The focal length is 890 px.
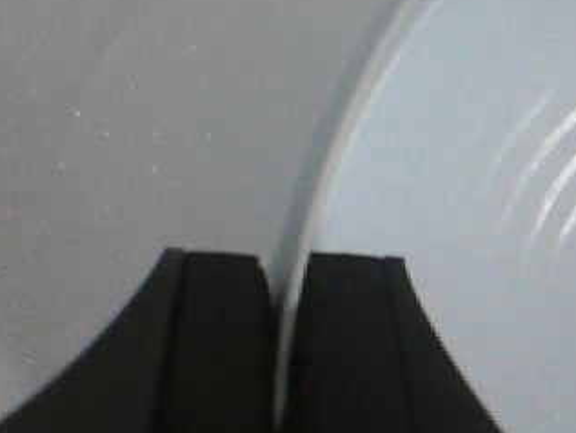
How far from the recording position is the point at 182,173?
18.1cm

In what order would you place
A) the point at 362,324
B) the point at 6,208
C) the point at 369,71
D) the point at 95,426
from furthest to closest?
1. the point at 6,208
2. the point at 369,71
3. the point at 362,324
4. the point at 95,426

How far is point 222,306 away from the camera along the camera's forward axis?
10.2 cm

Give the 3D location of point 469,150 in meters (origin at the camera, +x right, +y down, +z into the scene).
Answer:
(0.030, -0.011, 0.145)

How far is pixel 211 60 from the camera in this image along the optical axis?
18.0cm

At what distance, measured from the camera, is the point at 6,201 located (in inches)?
6.63

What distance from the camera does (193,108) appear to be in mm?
180

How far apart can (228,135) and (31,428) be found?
111 millimetres

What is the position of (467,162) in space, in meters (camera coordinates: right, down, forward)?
(0.029, -0.009, 0.145)

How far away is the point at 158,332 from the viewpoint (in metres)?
0.095

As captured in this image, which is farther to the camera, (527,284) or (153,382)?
(527,284)

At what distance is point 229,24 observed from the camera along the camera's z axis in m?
0.181

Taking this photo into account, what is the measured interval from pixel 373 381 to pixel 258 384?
11mm

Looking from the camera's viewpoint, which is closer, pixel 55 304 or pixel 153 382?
pixel 153 382

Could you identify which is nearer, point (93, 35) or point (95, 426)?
point (95, 426)

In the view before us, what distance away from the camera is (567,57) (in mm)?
150

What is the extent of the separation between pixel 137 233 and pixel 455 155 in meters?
0.068

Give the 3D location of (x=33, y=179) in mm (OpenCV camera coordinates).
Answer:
(-48, -7, 170)

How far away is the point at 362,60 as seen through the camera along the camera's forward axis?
0.632 ft

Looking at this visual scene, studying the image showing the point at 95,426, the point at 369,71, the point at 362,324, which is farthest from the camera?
the point at 369,71

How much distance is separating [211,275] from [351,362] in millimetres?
23

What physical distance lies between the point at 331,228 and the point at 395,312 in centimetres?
3.5
